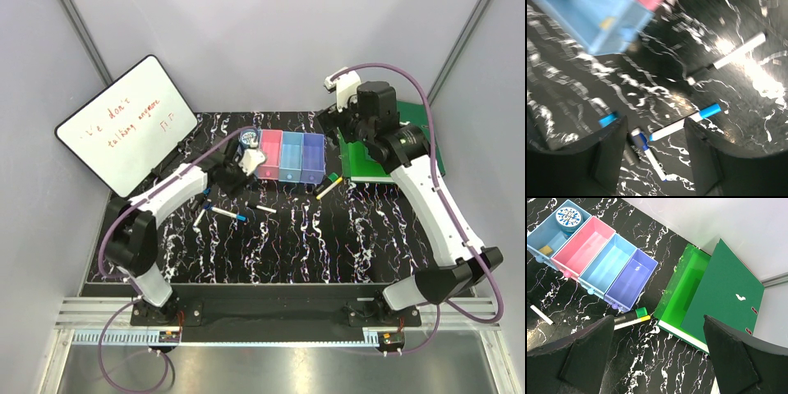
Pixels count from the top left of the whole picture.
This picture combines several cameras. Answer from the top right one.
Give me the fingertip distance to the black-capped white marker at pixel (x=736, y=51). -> Approx. 146 millimeters.
